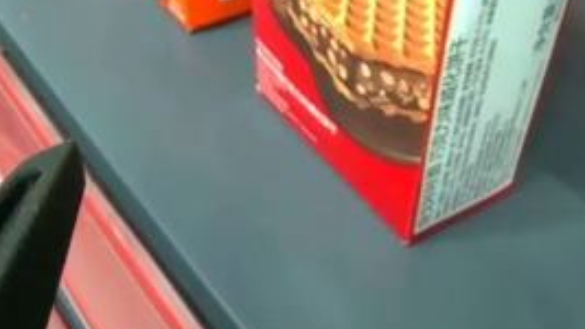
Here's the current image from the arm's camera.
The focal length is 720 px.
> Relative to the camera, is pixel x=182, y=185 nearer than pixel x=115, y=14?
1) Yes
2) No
1
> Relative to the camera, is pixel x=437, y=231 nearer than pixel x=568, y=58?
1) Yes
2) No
1
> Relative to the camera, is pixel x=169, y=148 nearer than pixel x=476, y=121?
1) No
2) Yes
1
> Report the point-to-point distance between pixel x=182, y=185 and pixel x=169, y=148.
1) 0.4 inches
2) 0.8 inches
2
